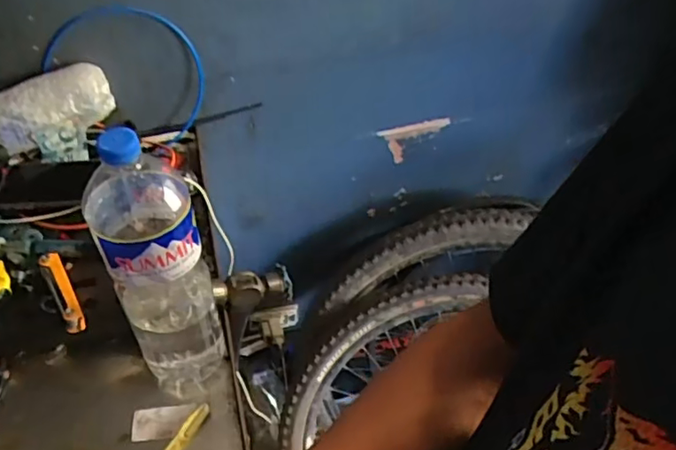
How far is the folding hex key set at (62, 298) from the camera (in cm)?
64.7
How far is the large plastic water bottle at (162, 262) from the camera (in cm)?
55.3
